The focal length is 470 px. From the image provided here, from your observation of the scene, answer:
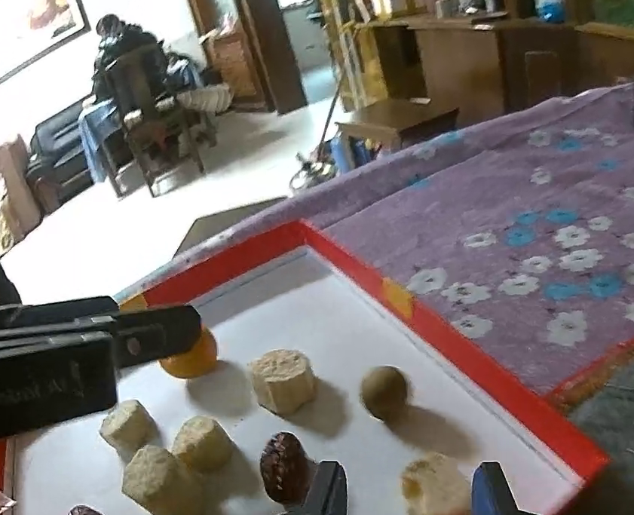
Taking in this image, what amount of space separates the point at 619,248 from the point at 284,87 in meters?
3.725

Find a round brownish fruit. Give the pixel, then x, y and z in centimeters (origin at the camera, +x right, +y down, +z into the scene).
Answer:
(384, 391), at (2.7, 5.4, 18.1)

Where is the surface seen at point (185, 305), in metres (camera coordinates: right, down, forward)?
(-0.049, 0.016, 0.167)

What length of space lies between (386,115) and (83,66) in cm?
388.6

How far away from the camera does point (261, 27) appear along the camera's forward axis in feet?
11.098

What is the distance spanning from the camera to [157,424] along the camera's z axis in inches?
8.81

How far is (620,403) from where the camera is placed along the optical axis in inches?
6.25

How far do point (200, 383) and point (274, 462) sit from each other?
0.298 feet

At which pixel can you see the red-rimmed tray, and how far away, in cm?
[457, 357], 19.1 cm

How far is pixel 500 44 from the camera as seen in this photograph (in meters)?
1.275

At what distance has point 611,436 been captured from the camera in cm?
14.9

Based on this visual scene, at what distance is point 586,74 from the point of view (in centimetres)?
118.4

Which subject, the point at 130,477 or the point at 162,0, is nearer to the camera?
the point at 130,477

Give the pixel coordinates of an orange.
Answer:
[191,357]

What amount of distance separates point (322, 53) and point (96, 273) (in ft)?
9.808

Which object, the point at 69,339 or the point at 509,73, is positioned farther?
the point at 509,73

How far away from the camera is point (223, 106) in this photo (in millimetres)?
3135

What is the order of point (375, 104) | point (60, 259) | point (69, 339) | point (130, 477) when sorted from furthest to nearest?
point (60, 259) → point (375, 104) → point (130, 477) → point (69, 339)

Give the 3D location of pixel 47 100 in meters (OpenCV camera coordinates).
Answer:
(-2.704, -1.685, 3.911)

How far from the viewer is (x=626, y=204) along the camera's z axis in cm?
28.6
